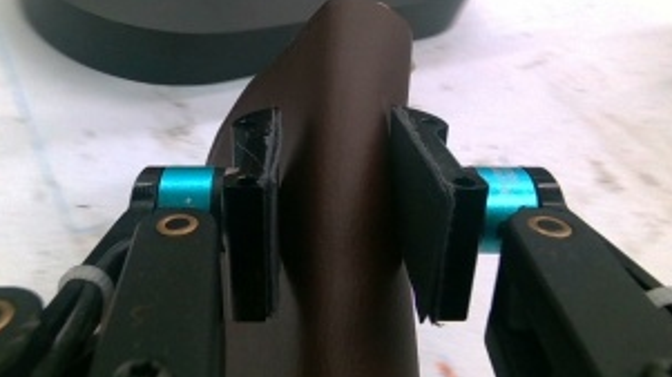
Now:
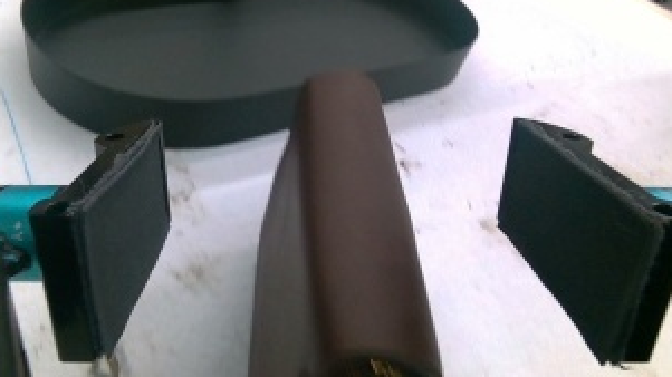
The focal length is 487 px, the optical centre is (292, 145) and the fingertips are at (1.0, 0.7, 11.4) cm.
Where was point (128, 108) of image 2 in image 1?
[124, 40]
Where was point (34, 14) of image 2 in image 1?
out of view
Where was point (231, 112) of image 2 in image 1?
[229, 49]
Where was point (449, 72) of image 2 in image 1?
[447, 17]
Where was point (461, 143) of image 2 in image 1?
[458, 88]
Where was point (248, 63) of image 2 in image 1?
[247, 0]
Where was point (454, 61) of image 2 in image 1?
[452, 5]
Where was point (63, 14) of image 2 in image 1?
out of view
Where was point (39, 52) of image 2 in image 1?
out of view
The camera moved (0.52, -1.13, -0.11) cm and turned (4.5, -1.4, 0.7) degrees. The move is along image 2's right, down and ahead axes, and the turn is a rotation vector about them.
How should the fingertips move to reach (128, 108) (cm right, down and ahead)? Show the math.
Same point in image 1: (124, 40)
Lens distortion: small
With the camera's turn undone = (124, 40) rotated by (-4.5, 1.4, -0.7) degrees = (138, 82)
Parallax in y = 82 - 108 = -26 px
Pixels from centre = 82 - 145 = -63 px
Depth = (focal length · move down - pixels from centre · move ahead) / parallax = (487 · (-1.13) - (-63) · (-0.11)) / (-26) = (-550.31 - 6.93) / (-26) = -557.24 / (-26) = 21.4 cm
Right of the camera = (x - centre x) · depth / focal length = (128 - 292) · 21.4 / 487 = -7.2 cm
Down from the camera = (y - centre y) · depth / focal length = (108 - 145) · 21.4 / 487 = -1.6 cm
From the fingertips = (right, down, depth) - fingertips = (-7.2, -1.6, 21.4) - (1.0, 0.7, 11.4) = (-8.2, -2.3, 10.0) cm
Between the fingers? no
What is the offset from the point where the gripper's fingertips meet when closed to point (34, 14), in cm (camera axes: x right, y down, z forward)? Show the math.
Same point in image 1: out of view, so can't triangulate
Depth by eye ≈ 25.3 cm
Right of the camera ≈ -13.6 cm
Down from the camera ≈ -6.9 cm
From the fingertips = (right, down, depth) - fingertips = (-13.6, -6.9, 25.3) - (1.0, 0.7, 11.4) = (-14.6, -7.6, 13.9) cm
Between the fingers? no
